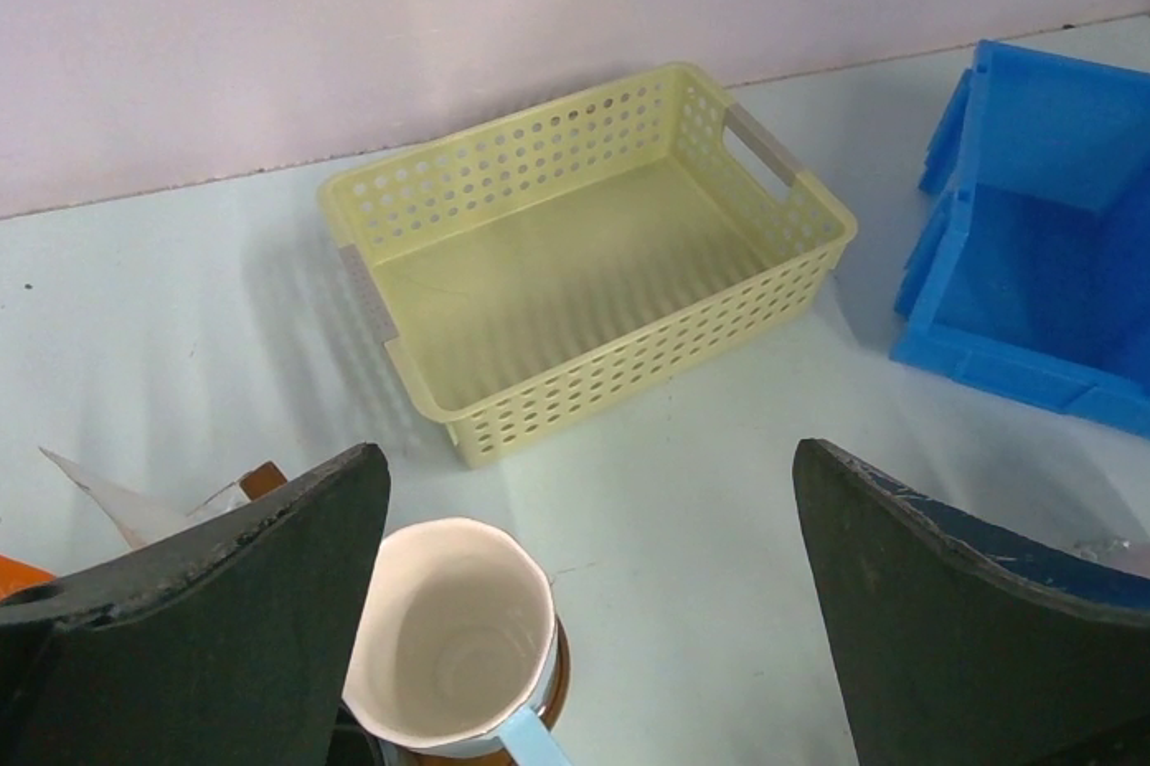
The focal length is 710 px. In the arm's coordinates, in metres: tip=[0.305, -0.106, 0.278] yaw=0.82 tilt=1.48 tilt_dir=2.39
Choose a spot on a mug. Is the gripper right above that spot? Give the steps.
Mug: at (452, 666)
Spot straight below the gripper: (595, 700)
Offset right in the image ~ -0.071 m
Offset up in the image ~ 0.010 m
Image right, in the arm's axes = (cos(yaw), sin(yaw)) = (cos(0.82), sin(0.82)) = (0.682, 0.731)
Image up, in the arm's axes = (-sin(yaw), cos(yaw)) = (-0.731, 0.682)
Move = offset right * image right + offset up * image up = -0.071 * (0.682, 0.731) + 0.010 * (-0.731, 0.682) = (-0.056, -0.045) m
Target = tip + move = (0.305, -0.106) + (-0.056, -0.045) = (0.249, -0.151) m
Distance to move = sqrt((-0.056)**2 + (-0.045)**2) = 0.072 m
Lined up (within 0.02 m)? 0.072 >= 0.02, so no
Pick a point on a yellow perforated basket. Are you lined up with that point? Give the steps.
Yellow perforated basket: at (573, 250)
Spot straight below the gripper: (595, 700)
Offset right in the image ~ -0.017 m
Offset up in the image ~ 0.317 m
Image right, in the arm's axes = (cos(yaw), sin(yaw)) = (cos(0.82), sin(0.82)) = (0.682, 0.731)
Image up, in the arm's axes = (-sin(yaw), cos(yaw)) = (-0.731, 0.682)
Move = offset right * image right + offset up * image up = -0.017 * (0.682, 0.731) + 0.317 * (-0.731, 0.682) = (-0.243, 0.204) m
Target = tip + move = (0.305, -0.106) + (-0.243, 0.204) = (0.062, 0.098) m
Distance to move = sqrt((-0.243)**2 + 0.204**2) = 0.317 m
Lined up (within 0.02 m)? 0.317 >= 0.02, so no
